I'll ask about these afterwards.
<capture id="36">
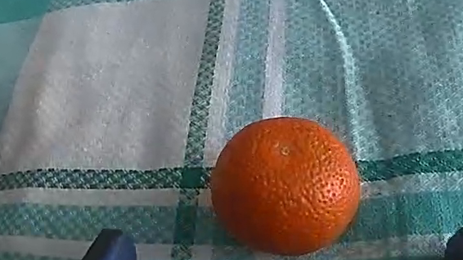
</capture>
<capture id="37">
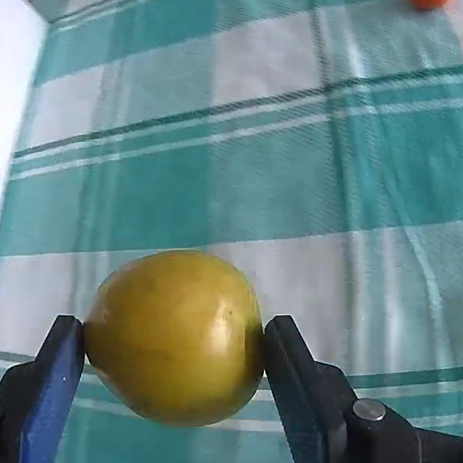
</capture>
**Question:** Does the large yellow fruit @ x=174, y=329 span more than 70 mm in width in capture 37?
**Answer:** no

